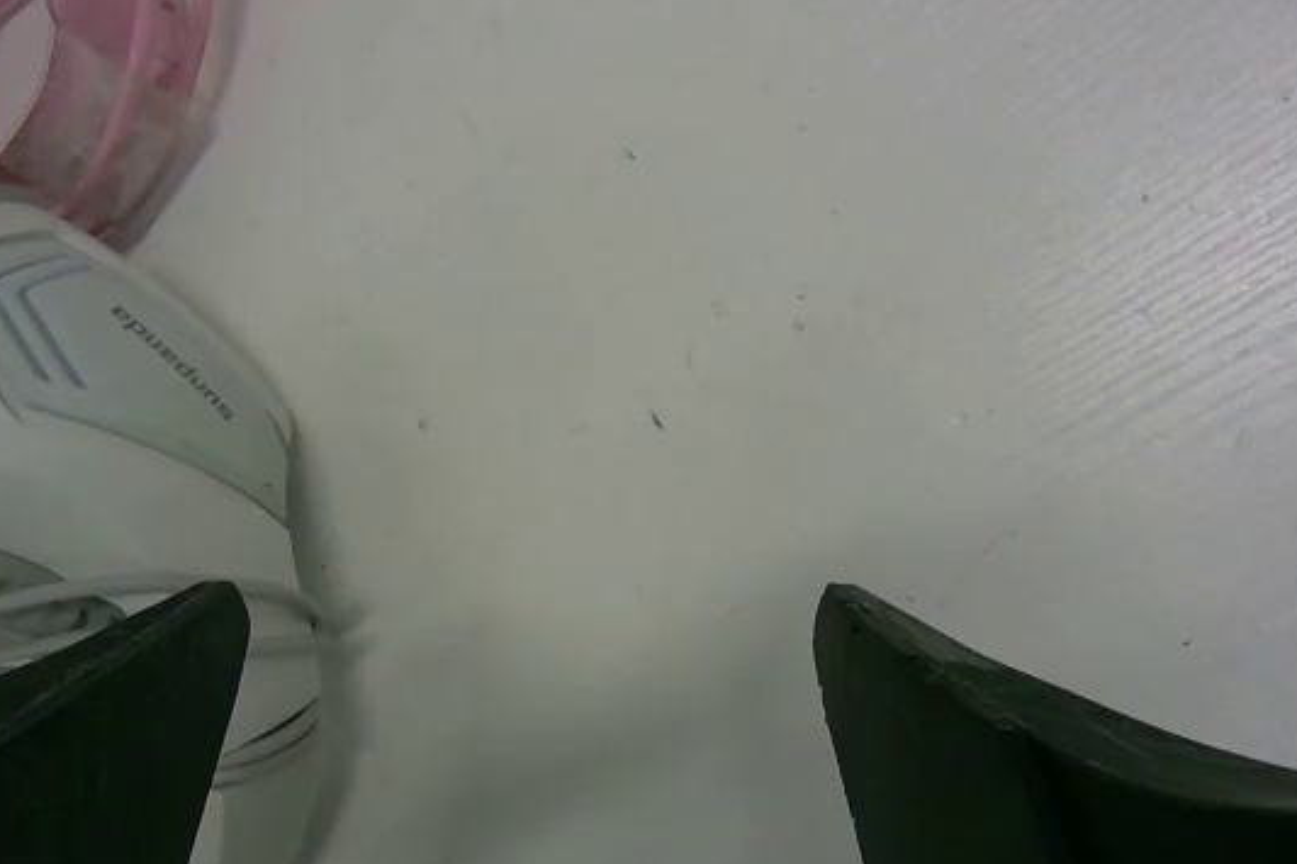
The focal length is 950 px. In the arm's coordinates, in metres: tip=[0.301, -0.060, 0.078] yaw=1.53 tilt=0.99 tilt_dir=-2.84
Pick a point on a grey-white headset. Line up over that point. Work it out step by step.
Grey-white headset: at (69, 390)
Spot straight below the gripper: (693, 576)
Offset right in the picture ≈ -0.116 m
Offset up in the picture ≈ 0.041 m
Picture right, in the arm's axes = (cos(yaw), sin(yaw)) = (cos(1.53), sin(1.53)) = (0.041, 0.999)
Picture up, in the arm's axes = (-sin(yaw), cos(yaw)) = (-0.999, 0.041)
Move = offset right × picture right + offset up × picture up = -0.116 × (0.041, 0.999) + 0.041 × (-0.999, 0.041) = (-0.046, -0.114) m
Goal = tip + move = (0.301, -0.060) + (-0.046, -0.114) = (0.255, -0.174) m
Length of the move = √((-0.046)² + (-0.114)²) = 0.123 m
Already lined up (within 0.02 m)? 0.123 ≥ 0.02, so no
